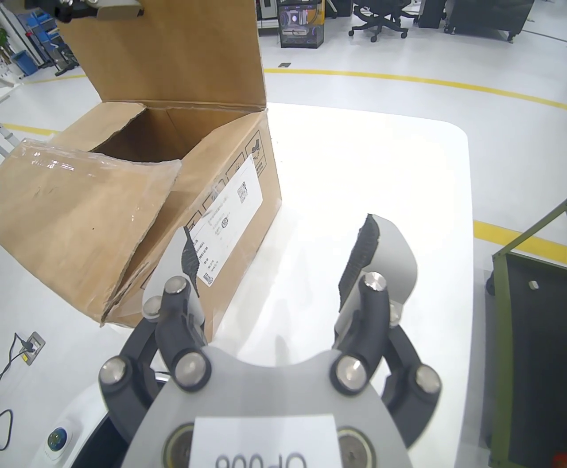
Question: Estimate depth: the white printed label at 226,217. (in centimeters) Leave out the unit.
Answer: 22.6

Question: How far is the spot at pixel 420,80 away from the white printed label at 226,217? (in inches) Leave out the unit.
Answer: 90.4

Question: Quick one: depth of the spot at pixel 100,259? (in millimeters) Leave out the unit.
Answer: 151

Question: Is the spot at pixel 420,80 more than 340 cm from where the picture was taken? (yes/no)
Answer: no

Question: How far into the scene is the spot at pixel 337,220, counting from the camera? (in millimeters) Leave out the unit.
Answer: 332

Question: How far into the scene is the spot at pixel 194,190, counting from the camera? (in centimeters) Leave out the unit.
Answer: 18.7

